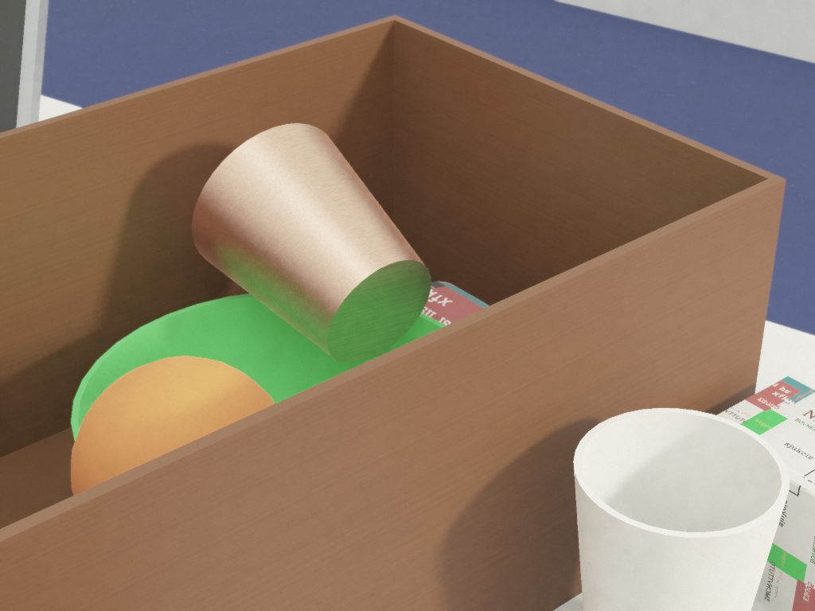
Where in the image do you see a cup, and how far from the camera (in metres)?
(311, 243), 0.708 metres

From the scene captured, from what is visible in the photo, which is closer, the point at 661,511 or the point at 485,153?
the point at 661,511

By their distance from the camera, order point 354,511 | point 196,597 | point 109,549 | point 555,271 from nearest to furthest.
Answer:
point 109,549 → point 196,597 → point 354,511 → point 555,271

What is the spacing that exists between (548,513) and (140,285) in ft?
0.846

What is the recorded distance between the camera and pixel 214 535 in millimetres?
520

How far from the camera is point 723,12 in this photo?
305.8cm

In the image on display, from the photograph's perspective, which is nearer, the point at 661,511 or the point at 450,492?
the point at 450,492

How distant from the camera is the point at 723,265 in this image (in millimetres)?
664

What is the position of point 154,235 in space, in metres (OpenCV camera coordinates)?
(-0.127, -0.035, 0.782)

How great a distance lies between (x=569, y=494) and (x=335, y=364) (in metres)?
0.171

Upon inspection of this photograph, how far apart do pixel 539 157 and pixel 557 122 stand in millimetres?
25

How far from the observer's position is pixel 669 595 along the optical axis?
57.8 centimetres

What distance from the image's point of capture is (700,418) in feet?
2.048

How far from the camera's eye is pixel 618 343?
24.97 inches

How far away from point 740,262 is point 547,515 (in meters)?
0.138

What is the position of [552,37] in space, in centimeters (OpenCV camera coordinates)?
(28.9, -53.3, 309.5)

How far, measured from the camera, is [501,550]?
0.639 m

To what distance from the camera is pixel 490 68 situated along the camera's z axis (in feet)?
2.575
